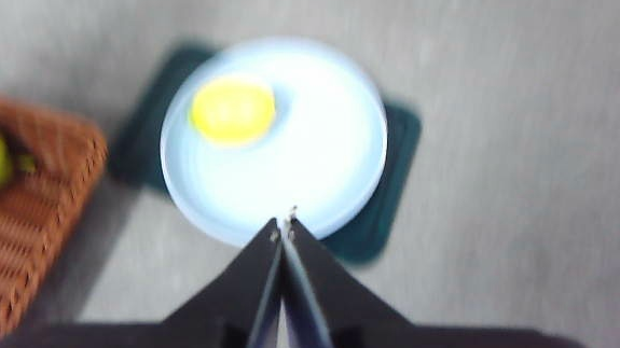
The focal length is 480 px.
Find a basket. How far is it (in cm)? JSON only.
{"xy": [5, 236], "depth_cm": 42.0}
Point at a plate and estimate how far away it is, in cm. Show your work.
Pixel: (329, 150)
Opposite edges: (160, 151), (387, 130)
Size in pixels = sqrt((387 - 160)**2 + (151 - 130)**2) = 228 px
Real size ~ 19.8 cm
Distance = focal length * real size / size in pixels = 480 * 19.8 / 228 = 41.7 cm
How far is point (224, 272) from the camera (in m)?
0.098
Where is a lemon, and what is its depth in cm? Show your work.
Pixel: (234, 110)
Opposite edges: (192, 102), (272, 123)
Size in pixels = sqrt((272 - 192)**2 + (123 - 102)**2) = 83 px
Real size ~ 7.2 cm
Distance = focal length * real size / size in pixels = 480 * 7.2 / 83 = 41.6 cm
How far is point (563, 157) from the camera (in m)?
0.431
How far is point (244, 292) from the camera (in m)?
0.089
